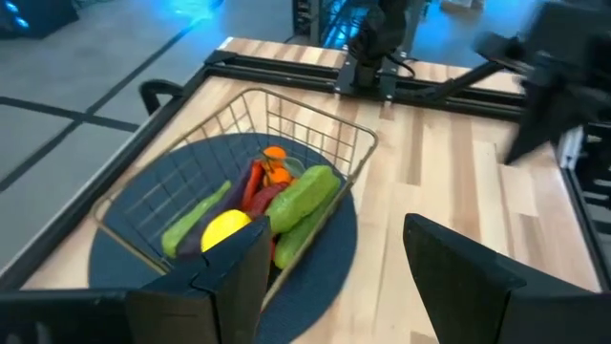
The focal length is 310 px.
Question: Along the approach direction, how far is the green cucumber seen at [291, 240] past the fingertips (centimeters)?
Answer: Around 25.0 centimetres.

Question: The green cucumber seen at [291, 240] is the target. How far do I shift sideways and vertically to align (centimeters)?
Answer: Left: 3.3 centimetres, down: 16.0 centimetres.

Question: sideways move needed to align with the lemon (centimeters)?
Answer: Left: 10.3 centimetres.

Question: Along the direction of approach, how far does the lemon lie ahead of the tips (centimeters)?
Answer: Around 23.6 centimetres.

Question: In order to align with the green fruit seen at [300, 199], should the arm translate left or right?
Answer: Left.

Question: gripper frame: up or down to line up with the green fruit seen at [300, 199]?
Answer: Down.

